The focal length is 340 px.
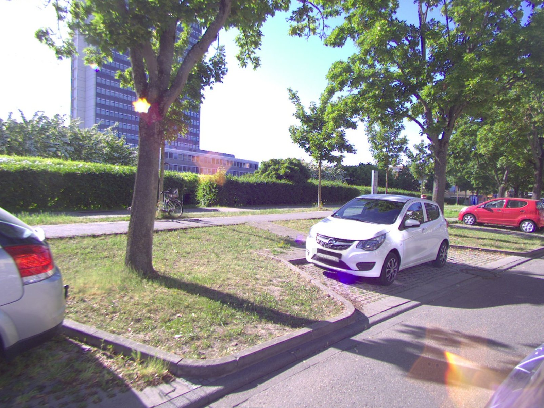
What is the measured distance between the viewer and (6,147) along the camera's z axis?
23.6m

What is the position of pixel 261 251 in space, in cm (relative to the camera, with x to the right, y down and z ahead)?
(-24, 99, 730)

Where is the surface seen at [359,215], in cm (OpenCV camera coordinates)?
(163, 20, 642)

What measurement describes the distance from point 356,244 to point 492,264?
4.26 meters

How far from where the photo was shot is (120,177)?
44.7ft

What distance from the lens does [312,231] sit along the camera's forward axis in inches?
254

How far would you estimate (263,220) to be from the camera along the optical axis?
37.8 ft

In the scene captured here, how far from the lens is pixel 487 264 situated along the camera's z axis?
312 inches

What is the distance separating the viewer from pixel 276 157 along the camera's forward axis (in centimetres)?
2519

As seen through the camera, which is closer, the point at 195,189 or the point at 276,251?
the point at 276,251

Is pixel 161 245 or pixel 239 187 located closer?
pixel 161 245

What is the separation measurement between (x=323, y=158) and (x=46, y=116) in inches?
848

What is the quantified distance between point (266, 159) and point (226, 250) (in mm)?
19396

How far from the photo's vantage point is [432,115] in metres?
12.2

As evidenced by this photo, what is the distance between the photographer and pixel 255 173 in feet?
83.3

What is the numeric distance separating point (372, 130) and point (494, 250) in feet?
60.4

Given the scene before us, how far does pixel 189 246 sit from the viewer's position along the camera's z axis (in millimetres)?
7235

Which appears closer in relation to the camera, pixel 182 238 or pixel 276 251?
pixel 276 251

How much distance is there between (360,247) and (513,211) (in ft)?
46.0

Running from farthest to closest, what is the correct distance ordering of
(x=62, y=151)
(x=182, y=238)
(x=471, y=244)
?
(x=62, y=151) > (x=471, y=244) > (x=182, y=238)

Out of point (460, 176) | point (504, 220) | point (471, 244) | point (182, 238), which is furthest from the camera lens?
point (460, 176)

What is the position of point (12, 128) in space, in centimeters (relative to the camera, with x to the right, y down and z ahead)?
(-1986, -559, 2482)

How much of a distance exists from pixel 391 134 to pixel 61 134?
27.1 m
